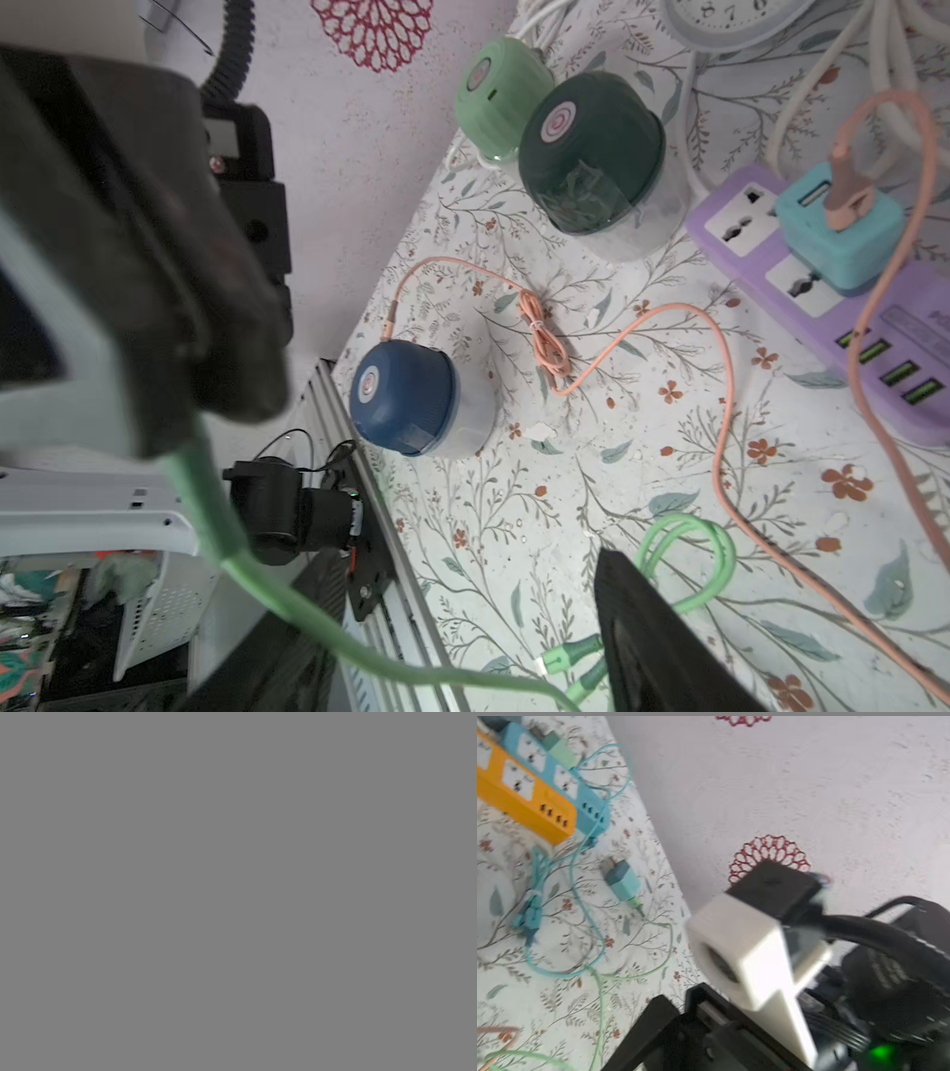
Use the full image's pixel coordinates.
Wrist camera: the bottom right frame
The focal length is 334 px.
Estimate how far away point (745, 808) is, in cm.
65.7
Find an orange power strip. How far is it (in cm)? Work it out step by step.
Pixel: (497, 776)
Endpoints: (486, 803), (515, 759)
Size in pixels = sqrt((515 - 486)**2 + (803 - 759)**2) = 53 px
True size ~ 5.6 cm
Distance = focal length * true size / size in pixels = 334 * 5.6 / 53 = 35.3 cm
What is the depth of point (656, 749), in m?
0.68
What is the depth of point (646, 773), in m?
0.71
